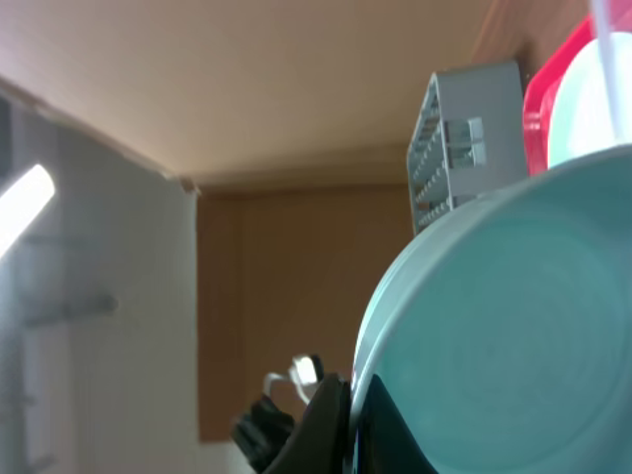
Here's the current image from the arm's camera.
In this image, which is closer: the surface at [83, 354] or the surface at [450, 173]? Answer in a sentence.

The surface at [450, 173] is closest.

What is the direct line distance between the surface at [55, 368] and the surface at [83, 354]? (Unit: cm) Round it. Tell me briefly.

Around 18 cm, point to point.

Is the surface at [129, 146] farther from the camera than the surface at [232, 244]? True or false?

false

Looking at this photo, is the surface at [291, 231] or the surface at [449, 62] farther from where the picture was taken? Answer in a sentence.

I think the surface at [291, 231].

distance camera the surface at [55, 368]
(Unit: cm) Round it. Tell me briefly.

286 cm or so.

